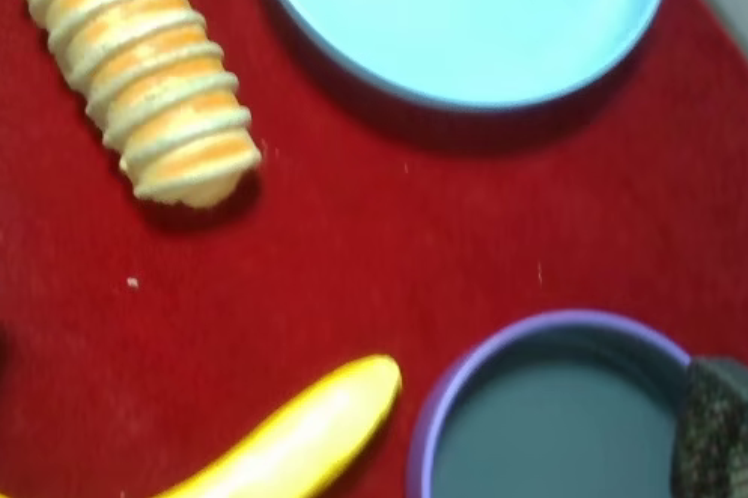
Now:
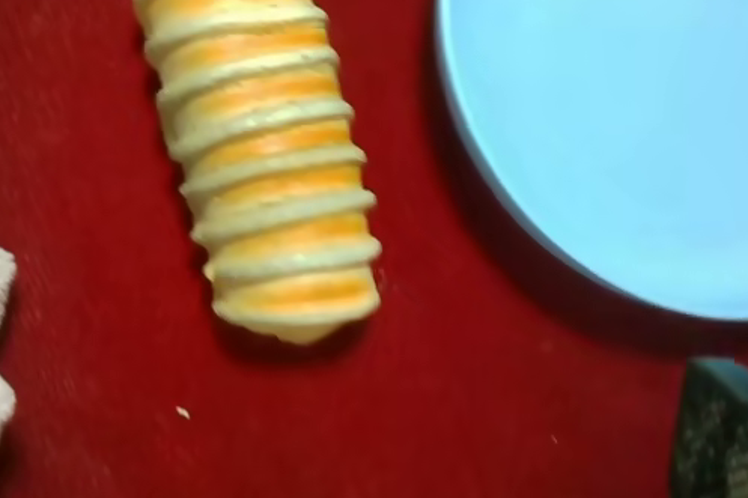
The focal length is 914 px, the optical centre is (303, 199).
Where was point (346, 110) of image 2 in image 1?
[197, 16]
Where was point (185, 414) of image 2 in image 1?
[135, 283]
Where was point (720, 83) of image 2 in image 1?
out of view
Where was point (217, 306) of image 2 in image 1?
[136, 191]
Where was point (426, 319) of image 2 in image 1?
[308, 171]
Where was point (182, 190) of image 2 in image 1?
[87, 110]
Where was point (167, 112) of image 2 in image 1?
[59, 51]
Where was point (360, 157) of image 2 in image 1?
[217, 49]
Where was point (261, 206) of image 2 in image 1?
[146, 99]
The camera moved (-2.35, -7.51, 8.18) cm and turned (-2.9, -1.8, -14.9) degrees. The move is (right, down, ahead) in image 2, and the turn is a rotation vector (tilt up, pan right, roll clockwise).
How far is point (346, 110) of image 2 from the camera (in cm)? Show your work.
In image 1: (197, 16)
Lens distortion: small
Corrected for the turn = (197, 16) rotated by (2.9, 1.8, 14.9) degrees = (282, -49)
Disparity in y = -49 - 110 = -159 px
Pixels from centre = -49 - 199 = -248 px
Depth = (focal length * move down - pixels from centre * move ahead) / disparity = (914 * (-7.51) - (-248) * 8.18) / (-159) = (-6864.14 - (-2028.64)) / (-159) = -4835.5 / (-159) = 30.4 cm
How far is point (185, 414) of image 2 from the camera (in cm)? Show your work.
In image 1: (135, 283)
Lens distortion: small
Corrected for the turn = (135, 283) rotated by (2.9, 1.8, 14.9) degrees = (155, 195)
Disparity in y = 195 - 414 = -219 px
Pixels from centre = 195 - 199 = -4 px
Depth = (focal length * move down - pixels from centre * move ahead) / disparity = (914 * (-7.51) - (-4) * 8.18) / (-219) = (-6864.14 - (-32.72)) / (-219) = -6831.42 / (-219) = 31.2 cm
